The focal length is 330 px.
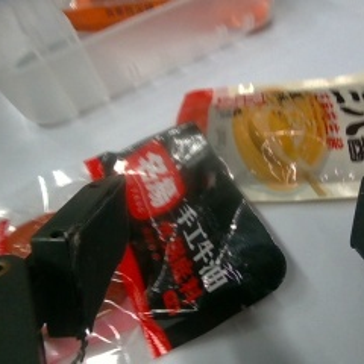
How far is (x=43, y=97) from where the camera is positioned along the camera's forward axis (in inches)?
8.77

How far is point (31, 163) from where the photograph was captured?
228 mm

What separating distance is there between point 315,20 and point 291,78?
7.9 cm

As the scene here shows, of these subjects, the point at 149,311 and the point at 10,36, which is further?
the point at 10,36

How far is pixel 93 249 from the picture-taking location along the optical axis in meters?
0.078

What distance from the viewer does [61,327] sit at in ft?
0.242

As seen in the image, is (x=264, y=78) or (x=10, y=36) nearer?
(x=10, y=36)

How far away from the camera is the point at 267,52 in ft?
0.821

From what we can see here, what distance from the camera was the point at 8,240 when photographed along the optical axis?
16.4 centimetres

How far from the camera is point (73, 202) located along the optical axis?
8.5 cm

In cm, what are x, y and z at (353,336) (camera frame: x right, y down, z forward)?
(6.8, 6.1, 12.5)

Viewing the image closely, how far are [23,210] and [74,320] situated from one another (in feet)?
0.489

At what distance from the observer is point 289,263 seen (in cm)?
14.9

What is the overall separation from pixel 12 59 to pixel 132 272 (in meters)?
0.151

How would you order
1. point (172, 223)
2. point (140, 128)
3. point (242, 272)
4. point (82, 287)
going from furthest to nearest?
point (140, 128), point (172, 223), point (242, 272), point (82, 287)

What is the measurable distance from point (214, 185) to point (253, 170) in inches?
0.98

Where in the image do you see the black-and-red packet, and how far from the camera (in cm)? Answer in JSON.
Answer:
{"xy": [190, 228], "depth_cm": 15.4}

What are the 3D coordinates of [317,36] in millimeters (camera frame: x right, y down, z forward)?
(106, -113, 249)
